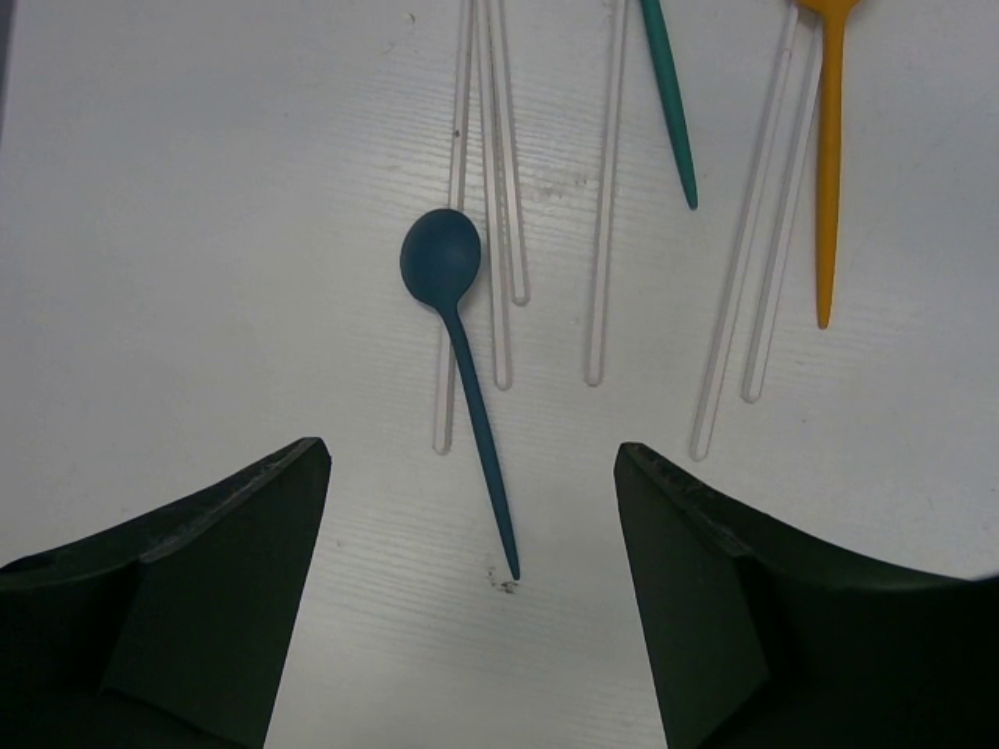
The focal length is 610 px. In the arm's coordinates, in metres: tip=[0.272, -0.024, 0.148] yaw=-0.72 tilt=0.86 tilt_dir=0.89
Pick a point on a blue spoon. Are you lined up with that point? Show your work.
Blue spoon: at (442, 248)
Spot straight below the gripper: (496, 414)
Error right in the image ≈ -0.023 m
Error up in the image ≈ 0.073 m
Image right, in the arm's axes = (cos(yaw), sin(yaw)) = (cos(-0.72), sin(-0.72)) = (0.752, -0.659)
Image up, in the arm's axes = (-sin(yaw), cos(yaw)) = (0.659, 0.752)
Move = error right × image right + error up × image up = -0.023 × (0.752, -0.659) + 0.073 × (0.659, 0.752) = (0.031, 0.070) m
Goal = tip + move = (0.272, -0.024) + (0.031, 0.070) = (0.303, 0.046) m
Length of the move = √(0.031² + 0.070²) = 0.077 m
Lined up (within 0.02 m)? 0.077 ≥ 0.02, so no
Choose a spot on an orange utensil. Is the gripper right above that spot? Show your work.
Orange utensil: at (831, 222)
Spot straight below the gripper: (496, 414)
Error right in the image ≈ 0.147 m
Error up in the image ≈ 0.086 m
Image right, in the arm's axes = (cos(yaw), sin(yaw)) = (cos(-0.72), sin(-0.72)) = (0.752, -0.659)
Image up, in the arm's axes = (-sin(yaw), cos(yaw)) = (0.659, 0.752)
Move = error right × image right + error up × image up = 0.147 × (0.752, -0.659) + 0.086 × (0.659, 0.752) = (0.167, -0.032) m
Goal = tip + move = (0.272, -0.024) + (0.167, -0.032) = (0.439, -0.056) m
Length of the move = √(0.167² + (-0.032)²) = 0.170 m
Lined up (within 0.02 m)? 0.170 ≥ 0.02, so no
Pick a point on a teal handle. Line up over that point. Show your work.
Teal handle: at (459, 342)
Spot straight below the gripper: (496, 414)
Error right in the image ≈ -0.017 m
Error up in the image ≈ 0.033 m
Image right, in the arm's axes = (cos(yaw), sin(yaw)) = (cos(-0.72), sin(-0.72)) = (0.752, -0.659)
Image up, in the arm's axes = (-sin(yaw), cos(yaw)) = (0.659, 0.752)
Move = error right × image right + error up × image up = -0.017 × (0.752, -0.659) + 0.033 × (0.659, 0.752) = (0.009, 0.036) m
Goal = tip + move = (0.272, -0.024) + (0.009, 0.036) = (0.281, 0.012) m
Length of the move = √(0.009² + 0.036²) = 0.037 m
Already lined up (within 0.02 m)? 0.037 ≥ 0.02, so no
